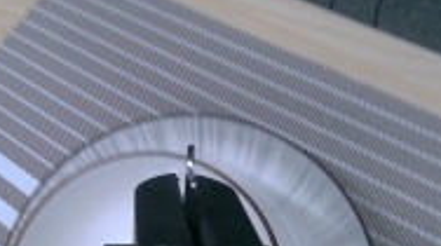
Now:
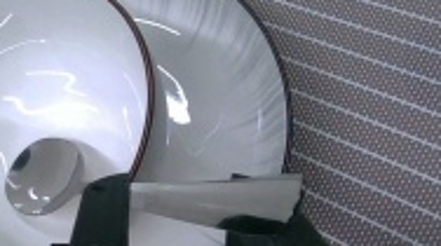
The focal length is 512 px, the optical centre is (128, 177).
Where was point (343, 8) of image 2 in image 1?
[418, 190]
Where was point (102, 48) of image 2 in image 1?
hidden
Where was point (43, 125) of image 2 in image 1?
out of view
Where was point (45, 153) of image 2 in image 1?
out of view
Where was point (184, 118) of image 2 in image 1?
out of view
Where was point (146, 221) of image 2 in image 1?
out of view
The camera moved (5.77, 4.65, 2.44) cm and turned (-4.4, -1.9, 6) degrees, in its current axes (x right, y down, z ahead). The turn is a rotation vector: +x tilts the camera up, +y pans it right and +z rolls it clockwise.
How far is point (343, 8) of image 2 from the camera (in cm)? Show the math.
Same point in image 1: (418, 190)
Lens distortion: small
Without the rotation = (418, 190) rotated by (4.4, 1.9, -6) degrees = (440, 119)
Shift in y = 119 − 8 = 111 px
Pixels from centre = 119 − 177 = -58 px
Depth = (focal length × move down − pixels from centre × move ahead) ÷ shift = (512 × 4.65 − (-58) × 2.44) ÷ 111 = (2380.8 − (-141.52)) ÷ 111 = 2522.32 ÷ 111 = 22.7 cm
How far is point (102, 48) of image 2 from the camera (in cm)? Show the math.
Same point in image 1: hidden, so can't triangulate
Estimated depth ≈ 19.3 cm
